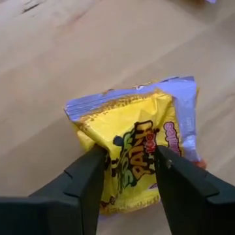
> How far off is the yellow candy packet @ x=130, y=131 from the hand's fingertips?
Around 20 mm, I'd say.
